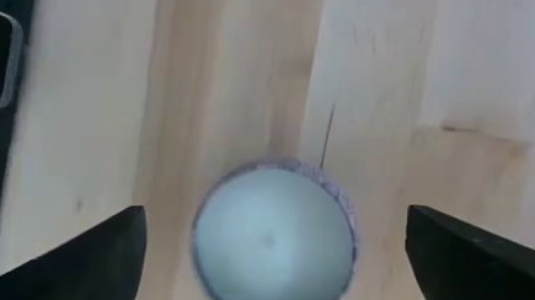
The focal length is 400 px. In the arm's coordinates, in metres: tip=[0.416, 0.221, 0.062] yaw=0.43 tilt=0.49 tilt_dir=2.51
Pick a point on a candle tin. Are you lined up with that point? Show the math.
Candle tin: at (274, 261)
Going straight down, the gripper lands at: (301, 219)
Offset right in the image ≈ -0.009 m
Offset up in the image ≈ -0.015 m
Image right, in the arm's axes = (cos(yaw), sin(yaw)) = (cos(0.43), sin(0.43)) = (0.909, 0.417)
Image up, in the arm's axes = (-sin(yaw), cos(yaw)) = (-0.417, 0.909)
Move = offset right × image right + offset up × image up = -0.009 × (0.909, 0.417) + (-0.015) × (-0.417, 0.909) = (-0.002, -0.017) m
Target = tip + move = (0.416, 0.221) + (-0.002, -0.017) = (0.414, 0.204) m
Length of the move = √((-0.002)² + (-0.017)²) = 0.017 m
Lined up (within 0.02 m)? 0.017 < 0.02, so yes
